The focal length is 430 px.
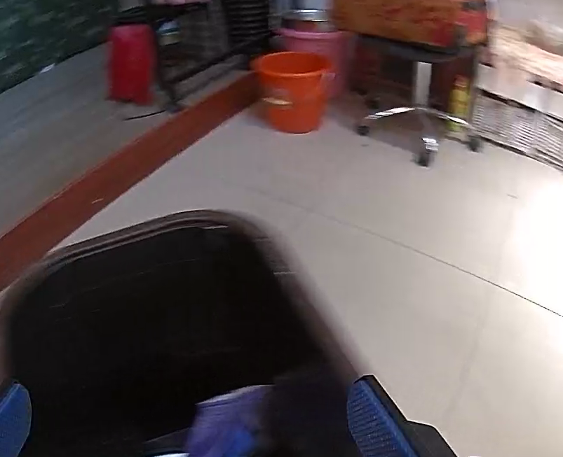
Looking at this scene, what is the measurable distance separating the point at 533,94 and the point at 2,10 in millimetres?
2539

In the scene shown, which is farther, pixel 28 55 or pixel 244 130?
pixel 28 55

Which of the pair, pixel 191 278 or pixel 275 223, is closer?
pixel 191 278

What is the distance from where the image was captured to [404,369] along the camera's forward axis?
86.5 cm

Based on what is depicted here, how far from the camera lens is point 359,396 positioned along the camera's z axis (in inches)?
4.04

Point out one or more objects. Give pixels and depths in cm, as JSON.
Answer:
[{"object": "suitcase", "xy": [411, 3], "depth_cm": 116.4}, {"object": "purple wrapper", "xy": [225, 432], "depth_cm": 35.3}, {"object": "black trash bin", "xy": [64, 346], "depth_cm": 30.6}, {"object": "orange bucket", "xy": [292, 89], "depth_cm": 150.0}]

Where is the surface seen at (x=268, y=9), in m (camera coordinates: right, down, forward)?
(-0.019, -1.024, 1.842)

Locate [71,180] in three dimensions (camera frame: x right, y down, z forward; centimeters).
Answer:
(-62.3, -15.4, 118.5)

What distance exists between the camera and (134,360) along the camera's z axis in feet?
1.192

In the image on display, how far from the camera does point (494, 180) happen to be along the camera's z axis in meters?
1.400

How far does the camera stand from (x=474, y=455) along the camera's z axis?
0.712m

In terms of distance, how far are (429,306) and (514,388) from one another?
29.0 cm

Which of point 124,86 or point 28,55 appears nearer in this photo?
point 124,86

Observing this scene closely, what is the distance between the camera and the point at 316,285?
1.040 meters

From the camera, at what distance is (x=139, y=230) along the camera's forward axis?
31.1cm

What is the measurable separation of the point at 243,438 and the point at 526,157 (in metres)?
1.637

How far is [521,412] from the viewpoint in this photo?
2.536 ft

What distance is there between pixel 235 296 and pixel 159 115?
4.265 ft
